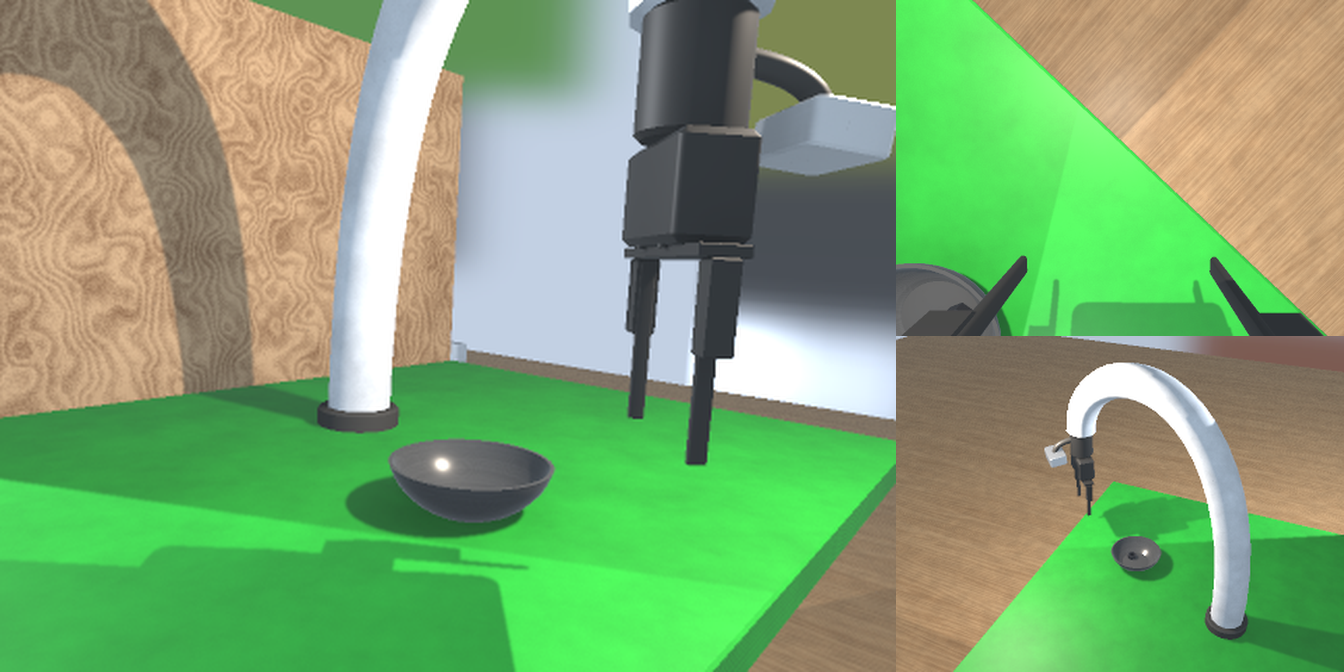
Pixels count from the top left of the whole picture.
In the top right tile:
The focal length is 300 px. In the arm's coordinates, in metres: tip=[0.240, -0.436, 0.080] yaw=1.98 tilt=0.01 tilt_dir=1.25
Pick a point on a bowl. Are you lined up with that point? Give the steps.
Bowl: at (896, 310)
Spot straight below the gripper: (1119, 213)
Offset right in the image ~ -0.184 m
Offset up in the image ~ -0.082 m
Image right, in the arm's axes = (cos(yaw), sin(yaw)) = (cos(1.98), sin(1.98)) = (-0.398, 0.917)
Image up, in the arm's axes = (-sin(yaw), cos(yaw)) = (-0.917, -0.398)
Move = offset right * image right + offset up * image up = -0.184 * (-0.398, 0.917) + (-0.082) * (-0.917, -0.398) = (0.148, -0.136) m
New position = tip + move = (0.240, -0.436) + (0.148, -0.136) = (0.388, -0.572) m
Length of the move = sqrt(0.148**2 + (-0.136)**2) = 0.201 m
Lined up (within 0.02 m)? 0.201 >= 0.02, so no
